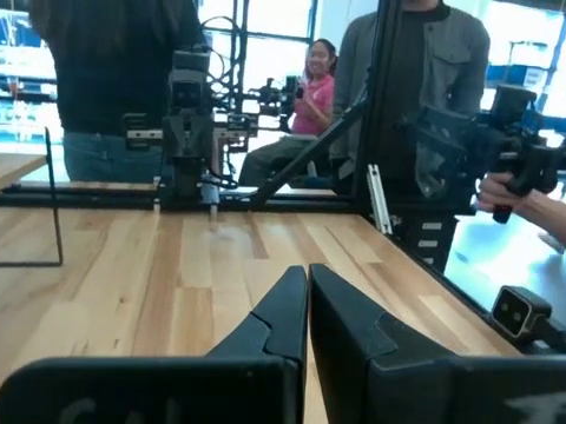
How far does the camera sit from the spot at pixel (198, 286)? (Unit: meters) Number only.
0.477
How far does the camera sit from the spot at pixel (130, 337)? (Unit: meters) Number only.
0.371
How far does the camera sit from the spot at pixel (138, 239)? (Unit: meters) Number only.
0.592
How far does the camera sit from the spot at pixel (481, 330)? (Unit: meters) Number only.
0.445
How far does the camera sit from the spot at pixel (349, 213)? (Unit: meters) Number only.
0.829
